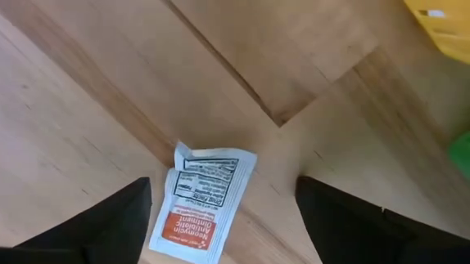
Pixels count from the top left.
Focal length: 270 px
Prompt: Does the end effector have to travel left to line up with the yellow bin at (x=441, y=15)? Return a boolean.
Response: false

Prompt: How far back from the lens is the yellow bin?
Response: about 7.1 centimeters

